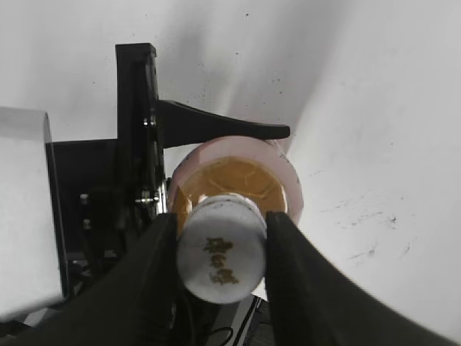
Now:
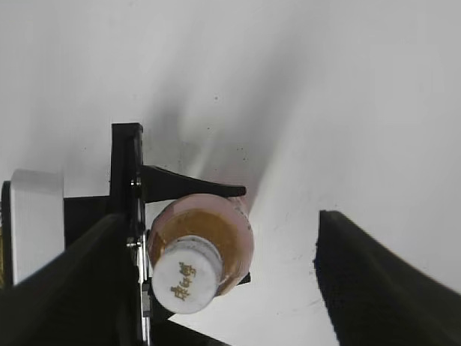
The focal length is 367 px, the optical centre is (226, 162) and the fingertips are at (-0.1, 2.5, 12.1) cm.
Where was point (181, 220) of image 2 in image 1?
[210, 171]
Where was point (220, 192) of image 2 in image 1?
[257, 133]
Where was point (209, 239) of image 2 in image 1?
[248, 197]
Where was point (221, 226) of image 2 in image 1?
[263, 181]
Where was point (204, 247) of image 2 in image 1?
[243, 209]
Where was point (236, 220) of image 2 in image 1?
[282, 171]
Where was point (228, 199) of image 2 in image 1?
[267, 142]
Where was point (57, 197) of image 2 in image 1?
[36, 143]
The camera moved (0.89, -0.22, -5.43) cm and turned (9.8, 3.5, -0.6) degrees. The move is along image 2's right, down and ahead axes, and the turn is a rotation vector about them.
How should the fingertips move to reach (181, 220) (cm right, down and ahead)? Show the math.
Same point in image 1: (210, 171)
Lens distortion: small
Corrected for the turn = (210, 171) rotated by (-9.8, -3.5, 0.6) degrees = (186, 235)
Parallax in y = 235 - 220 = 15 px
Pixels from centre = 235 - 162 = 73 px
Depth = (focal length * move down - pixels from centre * move ahead) / parallax = (367 * (-0.22) - 73 * (-5.43)) / 15 = (-80.74 - (-396.39)) / 15 = 315.65 / 15 = 21.0 cm
Right of the camera = (x - centre x) * depth / focal length = (181 - 226) * 21.0 / 367 = -2.6 cm
Down from the camera = (y - centre y) * depth / focal length = (220 - 162) * 21.0 / 367 = 3.3 cm
Offset = (right, down, depth) - fingertips = (-2.6, 3.3, 21.0) - (-0.1, 2.5, 12.1) = (-2.5, 0.8, 8.9) cm
Would the fingertips close on that exact spot? no
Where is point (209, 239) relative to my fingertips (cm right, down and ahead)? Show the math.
Same point in image 1: (248, 197)
Lens distortion: small
Corrected for the turn = (248, 197) rotated by (-9.8, -3.5, 0.6) degrees = (225, 262)
Parallax in y = 262 - 239 = 23 px
Pixels from centre = 262 - 162 = 100 px
Depth = (focal length * move down - pixels from centre * move ahead) / parallax = (367 * (-0.22) - 100 * (-5.43)) / 23 = (-80.74 - (-543)) / 23 = 462.26 / 23 = 20.1 cm
Right of the camera = (x - centre x) * depth / focal length = (209 - 226) * 20.1 / 367 = -0.9 cm
Down from the camera = (y - centre y) * depth / focal length = (239 - 162) * 20.1 / 367 = 4.2 cm
Offset = (right, down, depth) - fingertips = (-0.9, 4.2, 20.1) - (-0.1, 2.5, 12.1) = (-0.8, 1.7, 8.0) cm
Would the fingertips close on that exact spot? no
